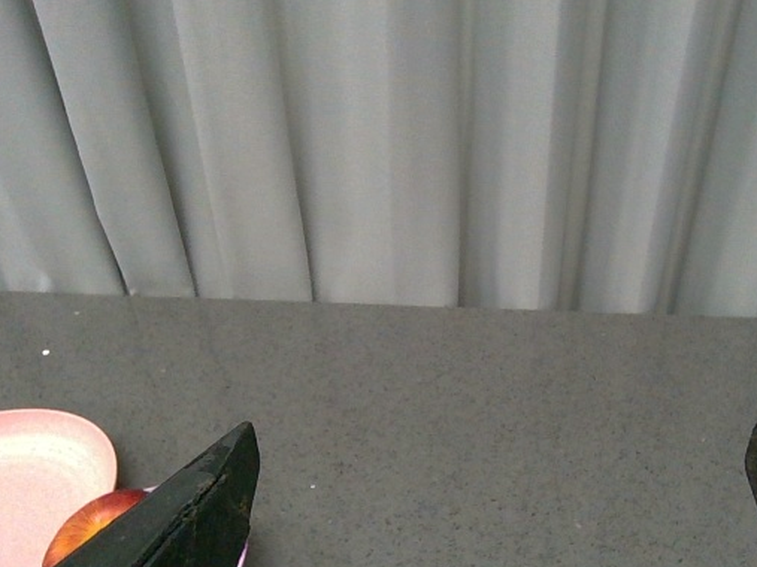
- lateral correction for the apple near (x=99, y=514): left
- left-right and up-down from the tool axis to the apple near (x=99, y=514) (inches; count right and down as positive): -7.7, 7.5
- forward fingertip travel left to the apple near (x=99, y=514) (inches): 5.7
